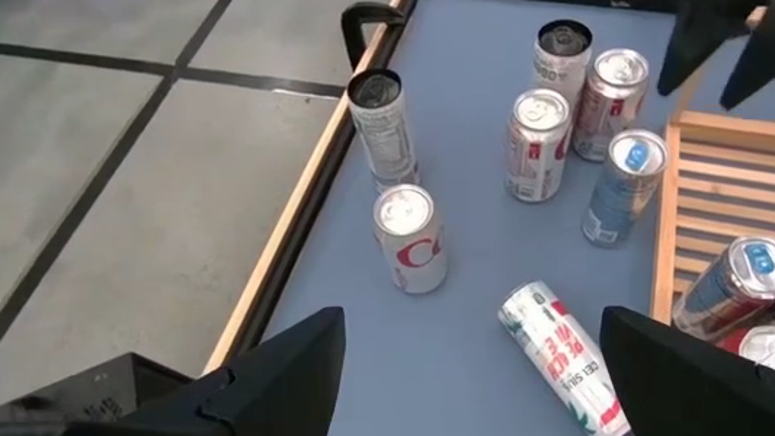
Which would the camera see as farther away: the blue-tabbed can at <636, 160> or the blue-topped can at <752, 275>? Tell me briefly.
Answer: Looks like the blue-tabbed can.
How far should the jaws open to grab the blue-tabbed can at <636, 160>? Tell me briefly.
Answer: roughly 0.052m
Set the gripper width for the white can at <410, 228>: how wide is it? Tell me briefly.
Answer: Maybe 0.061m.
